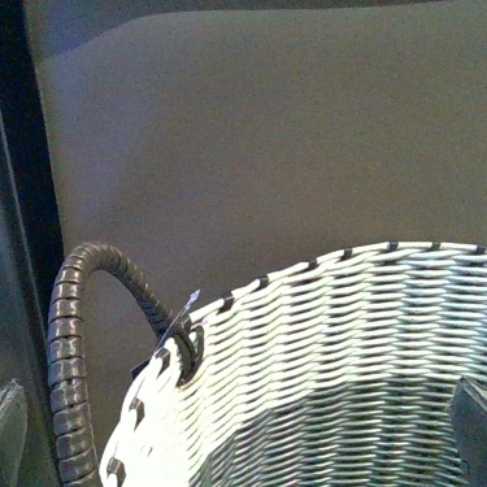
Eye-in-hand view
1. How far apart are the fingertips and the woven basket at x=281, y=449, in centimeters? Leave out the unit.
33.4
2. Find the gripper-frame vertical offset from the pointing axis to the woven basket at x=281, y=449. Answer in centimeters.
25.2 down
